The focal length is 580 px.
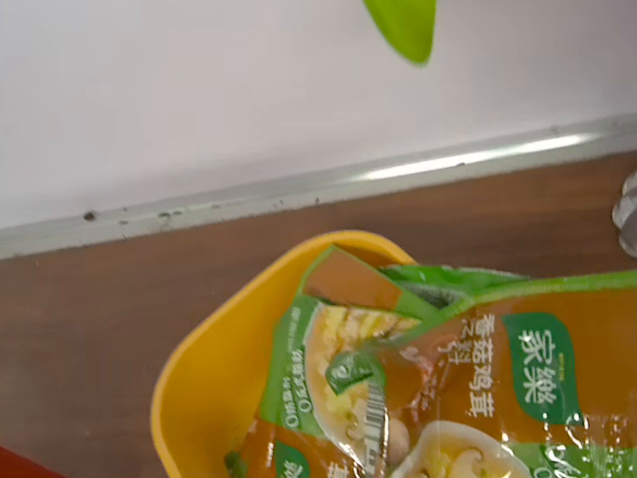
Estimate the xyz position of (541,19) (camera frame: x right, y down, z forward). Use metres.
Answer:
(0.135, -0.121, 0.381)

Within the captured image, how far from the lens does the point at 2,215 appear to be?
21.96 inches

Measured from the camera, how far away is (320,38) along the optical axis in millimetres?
402

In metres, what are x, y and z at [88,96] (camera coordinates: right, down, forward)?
(-0.176, -0.098, 0.450)

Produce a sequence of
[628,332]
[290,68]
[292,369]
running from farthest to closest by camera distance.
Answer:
[290,68]
[292,369]
[628,332]

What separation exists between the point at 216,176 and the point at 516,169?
23.5 centimetres

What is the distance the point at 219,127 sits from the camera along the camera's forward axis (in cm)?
46.2

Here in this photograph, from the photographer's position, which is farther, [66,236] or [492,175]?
[66,236]

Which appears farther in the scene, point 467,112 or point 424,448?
point 467,112

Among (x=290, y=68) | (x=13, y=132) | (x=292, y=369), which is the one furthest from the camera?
(x=13, y=132)

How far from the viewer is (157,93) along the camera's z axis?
0.441m

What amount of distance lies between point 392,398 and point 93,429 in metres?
0.239

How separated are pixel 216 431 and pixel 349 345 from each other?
109 mm

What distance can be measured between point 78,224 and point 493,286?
0.401 meters

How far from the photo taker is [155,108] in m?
0.452

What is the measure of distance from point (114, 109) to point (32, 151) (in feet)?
0.313

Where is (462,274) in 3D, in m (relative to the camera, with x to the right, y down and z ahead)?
(0.068, 0.017, 0.281)

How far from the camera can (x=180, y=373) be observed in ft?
1.036

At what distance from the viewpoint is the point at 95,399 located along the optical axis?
0.404 m

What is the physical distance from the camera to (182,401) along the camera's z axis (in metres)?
0.313

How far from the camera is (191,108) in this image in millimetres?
449

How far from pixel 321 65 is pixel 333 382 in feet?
0.742

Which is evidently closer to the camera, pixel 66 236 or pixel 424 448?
pixel 424 448
